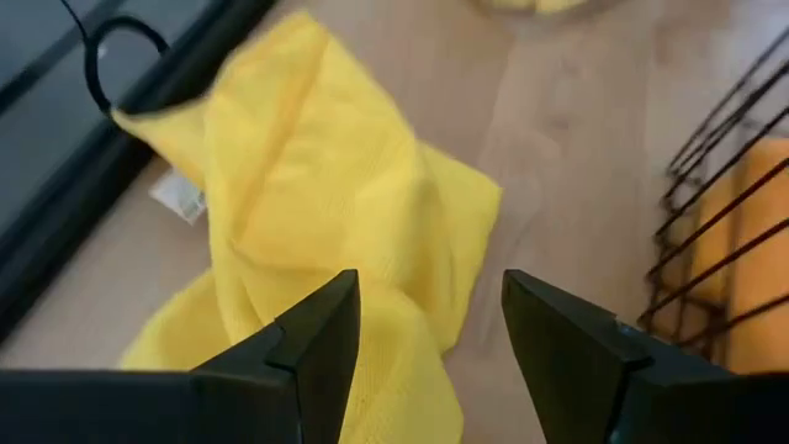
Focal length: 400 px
Q: Is the yellow towel located at (x=335, y=196) left or right of the gripper, and by how much (centimeters)? Roughly is fine. Write numbers in words.
A: left: four centimetres
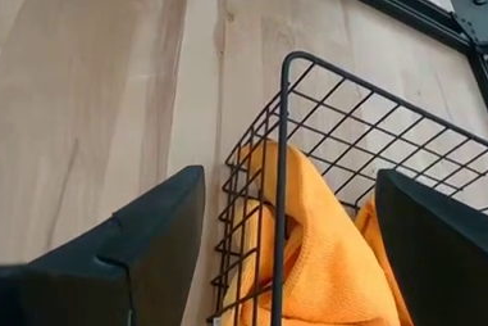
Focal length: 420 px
Q: Is the cloth located at (x=338, y=299) left or right of the gripper, and by how much (centimeters)? Roughly is fine. Write numbers in words.
A: right: four centimetres
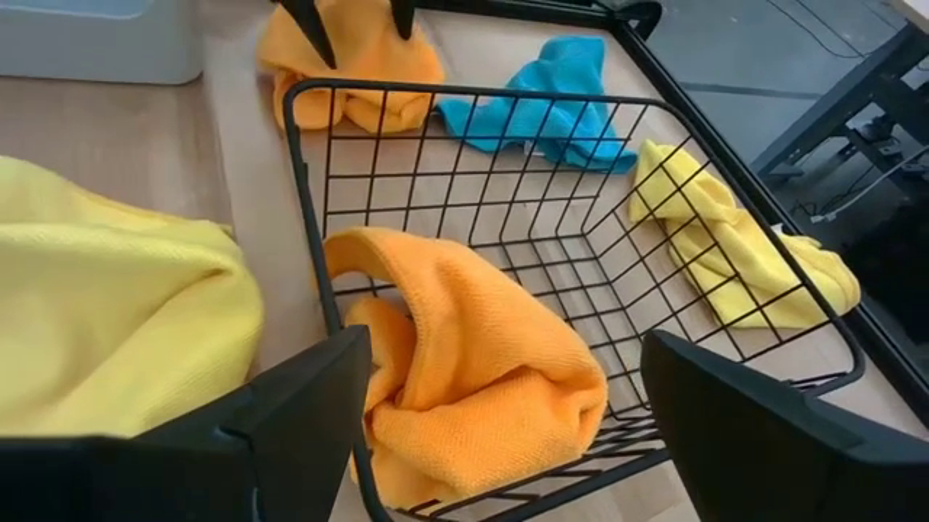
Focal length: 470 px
Q: Is the cloth located at (x=131, y=299) left or right of the gripper, and by how much (centimeters)? Roughly is fine. Write numbers in words.
A: left: seventeen centimetres
